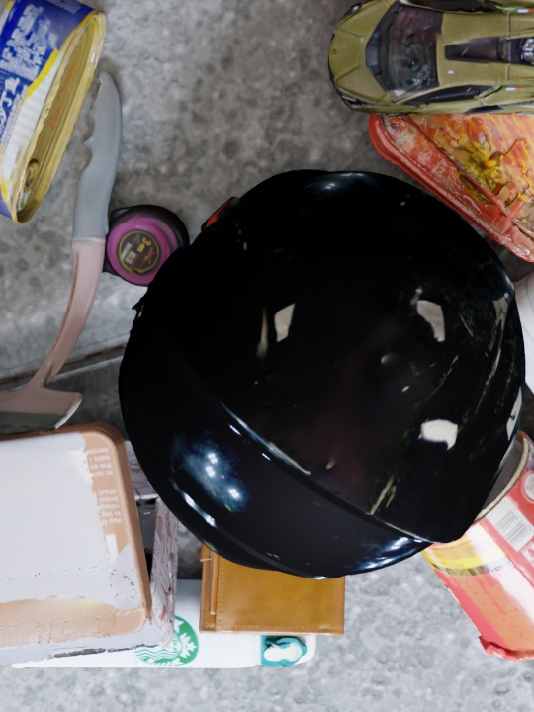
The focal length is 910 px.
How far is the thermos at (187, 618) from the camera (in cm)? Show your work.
Edge pixels: (16, 664), (296, 664)
Actual span parallel to the image plane ≈ 21.3 cm
Span in the image = 296 − 16 = 280 px
Distance = focal length × actual span / span in the image = 910 × 21.3 / 280 = 69.2 cm
